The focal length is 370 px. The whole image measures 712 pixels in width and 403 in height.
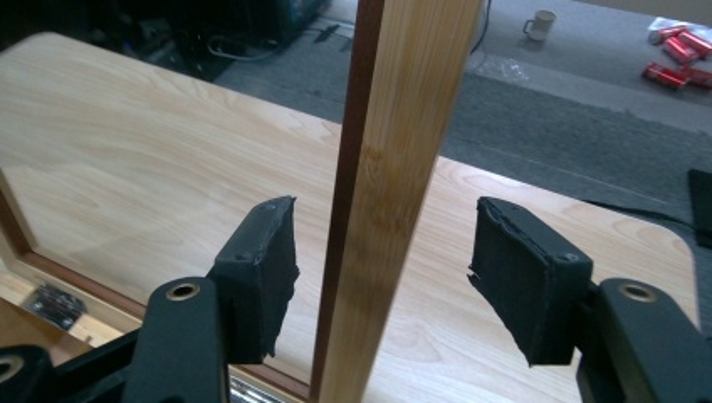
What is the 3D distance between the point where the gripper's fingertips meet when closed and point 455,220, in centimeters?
22.9

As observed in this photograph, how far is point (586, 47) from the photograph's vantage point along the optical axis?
161.9 centimetres

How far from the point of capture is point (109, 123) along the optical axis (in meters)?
0.40

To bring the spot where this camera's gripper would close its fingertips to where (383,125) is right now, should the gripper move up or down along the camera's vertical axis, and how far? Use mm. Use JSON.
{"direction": "up", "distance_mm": 24}

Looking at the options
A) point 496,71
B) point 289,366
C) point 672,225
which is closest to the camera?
point 289,366

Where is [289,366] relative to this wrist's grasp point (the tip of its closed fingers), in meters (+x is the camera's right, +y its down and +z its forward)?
(-0.041, 0.074, 0.064)

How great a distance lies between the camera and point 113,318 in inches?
7.76

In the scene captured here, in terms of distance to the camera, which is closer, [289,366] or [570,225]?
[289,366]

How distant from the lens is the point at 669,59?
156.8cm

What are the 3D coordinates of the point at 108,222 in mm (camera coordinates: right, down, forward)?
(-222, 19, 327)

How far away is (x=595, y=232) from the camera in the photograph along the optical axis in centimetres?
31.9

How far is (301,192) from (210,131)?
13.2 centimetres

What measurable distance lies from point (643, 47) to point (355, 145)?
2.12 metres

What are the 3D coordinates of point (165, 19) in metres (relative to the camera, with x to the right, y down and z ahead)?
(-0.769, -0.737, 1.468)

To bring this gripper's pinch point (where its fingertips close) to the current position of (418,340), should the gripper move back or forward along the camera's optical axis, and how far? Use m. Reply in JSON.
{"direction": "forward", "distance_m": 0.156}

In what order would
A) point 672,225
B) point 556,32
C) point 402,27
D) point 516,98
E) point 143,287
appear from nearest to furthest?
1. point 402,27
2. point 143,287
3. point 672,225
4. point 516,98
5. point 556,32

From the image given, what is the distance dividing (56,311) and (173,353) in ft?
0.71

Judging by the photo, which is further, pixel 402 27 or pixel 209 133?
pixel 209 133

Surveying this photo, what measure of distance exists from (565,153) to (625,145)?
0.23 m

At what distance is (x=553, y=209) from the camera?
33.3 cm

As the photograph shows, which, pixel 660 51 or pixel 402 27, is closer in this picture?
pixel 402 27

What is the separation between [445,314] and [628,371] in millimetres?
235

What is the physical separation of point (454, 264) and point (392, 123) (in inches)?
9.47

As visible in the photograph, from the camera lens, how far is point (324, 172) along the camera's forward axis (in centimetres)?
35.9

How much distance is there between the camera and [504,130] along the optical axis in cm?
131.6

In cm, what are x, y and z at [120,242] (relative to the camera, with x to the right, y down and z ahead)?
(-20.4, 3.6, 31.5)

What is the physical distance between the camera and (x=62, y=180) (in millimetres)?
355
